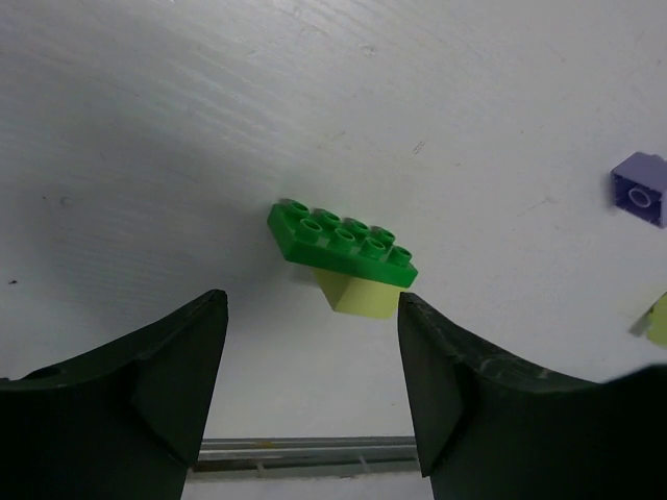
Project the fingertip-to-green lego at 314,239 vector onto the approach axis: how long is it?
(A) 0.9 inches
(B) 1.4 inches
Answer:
(A)
